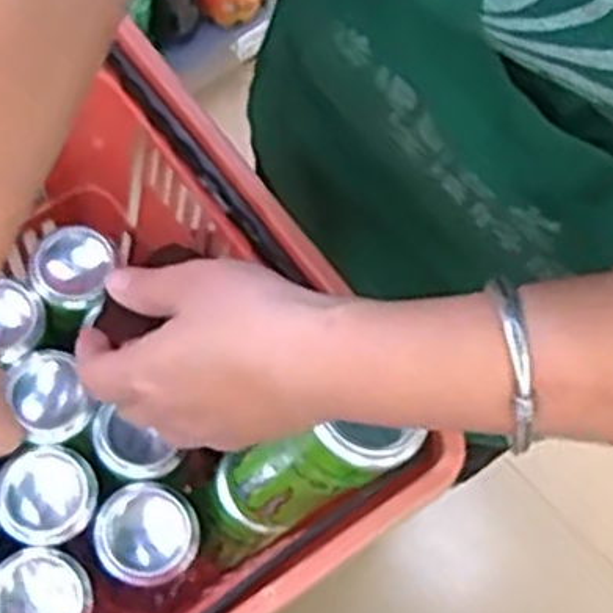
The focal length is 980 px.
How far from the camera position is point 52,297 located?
59.1 cm

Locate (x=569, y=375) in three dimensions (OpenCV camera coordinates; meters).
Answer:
(0.083, 0.022, 0.317)

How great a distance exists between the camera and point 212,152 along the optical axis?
0.501m

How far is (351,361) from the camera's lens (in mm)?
336

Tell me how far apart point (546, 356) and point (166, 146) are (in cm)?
29.3

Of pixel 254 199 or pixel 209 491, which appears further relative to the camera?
pixel 209 491

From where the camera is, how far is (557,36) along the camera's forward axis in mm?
218

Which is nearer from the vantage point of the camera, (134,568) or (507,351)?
(507,351)

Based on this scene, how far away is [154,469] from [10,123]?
0.818 feet

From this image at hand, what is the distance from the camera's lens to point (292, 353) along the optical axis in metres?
0.342

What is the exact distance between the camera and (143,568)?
1.684ft

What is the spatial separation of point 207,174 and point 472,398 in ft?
0.757

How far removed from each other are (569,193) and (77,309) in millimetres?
318

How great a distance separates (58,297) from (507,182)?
0.299 metres

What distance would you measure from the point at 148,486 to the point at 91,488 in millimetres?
31

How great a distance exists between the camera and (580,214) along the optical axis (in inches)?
15.54

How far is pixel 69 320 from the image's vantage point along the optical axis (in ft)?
1.962

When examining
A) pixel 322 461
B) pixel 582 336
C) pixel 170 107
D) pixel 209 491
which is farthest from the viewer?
pixel 209 491

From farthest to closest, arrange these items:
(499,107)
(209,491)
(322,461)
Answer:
(209,491) → (322,461) → (499,107)

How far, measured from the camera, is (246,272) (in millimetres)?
369

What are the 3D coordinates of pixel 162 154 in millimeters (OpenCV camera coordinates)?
(-81, -86, 552)

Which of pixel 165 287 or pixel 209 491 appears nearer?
pixel 165 287

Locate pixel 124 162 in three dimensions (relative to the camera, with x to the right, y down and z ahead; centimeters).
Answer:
(-12.1, -9.6, 64.9)
